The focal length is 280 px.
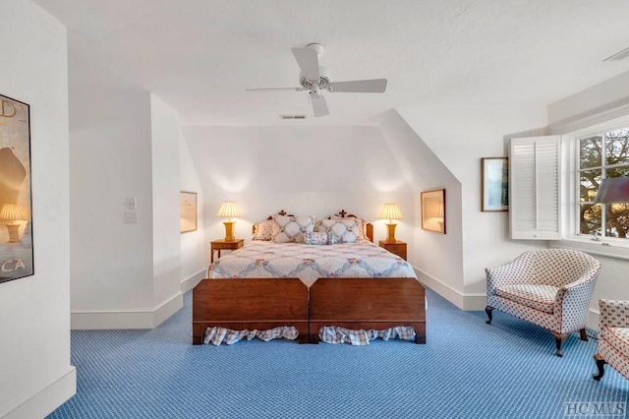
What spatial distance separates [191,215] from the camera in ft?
14.1

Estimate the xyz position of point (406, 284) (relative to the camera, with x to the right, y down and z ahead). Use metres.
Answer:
(0.86, 0.70, 2.63)

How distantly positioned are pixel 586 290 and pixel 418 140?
217 centimetres

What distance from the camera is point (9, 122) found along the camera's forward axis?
1.53 m

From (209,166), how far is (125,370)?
9.98ft

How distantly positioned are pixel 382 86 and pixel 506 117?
2.20 metres

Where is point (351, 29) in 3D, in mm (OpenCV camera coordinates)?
(251, -1223, 1919)

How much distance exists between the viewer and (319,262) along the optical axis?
2850mm

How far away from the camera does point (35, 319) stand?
168 cm

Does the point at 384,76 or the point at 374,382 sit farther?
the point at 384,76

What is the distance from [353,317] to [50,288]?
2.25 metres

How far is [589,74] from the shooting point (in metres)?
2.60

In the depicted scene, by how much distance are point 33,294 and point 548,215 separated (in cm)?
466

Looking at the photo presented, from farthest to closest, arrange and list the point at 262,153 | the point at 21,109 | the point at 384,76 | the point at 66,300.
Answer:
the point at 262,153 > the point at 384,76 > the point at 66,300 > the point at 21,109

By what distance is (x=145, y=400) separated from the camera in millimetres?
1862

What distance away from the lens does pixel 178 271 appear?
11.4 ft

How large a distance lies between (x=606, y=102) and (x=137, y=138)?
15.3 feet

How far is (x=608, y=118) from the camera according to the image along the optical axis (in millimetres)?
2684

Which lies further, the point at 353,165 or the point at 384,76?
the point at 353,165

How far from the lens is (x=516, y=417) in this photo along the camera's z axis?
5.60 feet

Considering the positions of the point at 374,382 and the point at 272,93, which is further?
the point at 272,93

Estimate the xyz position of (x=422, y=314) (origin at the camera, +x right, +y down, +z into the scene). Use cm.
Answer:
(100, 97, 262)

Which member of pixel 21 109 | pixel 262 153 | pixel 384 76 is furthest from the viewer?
pixel 262 153
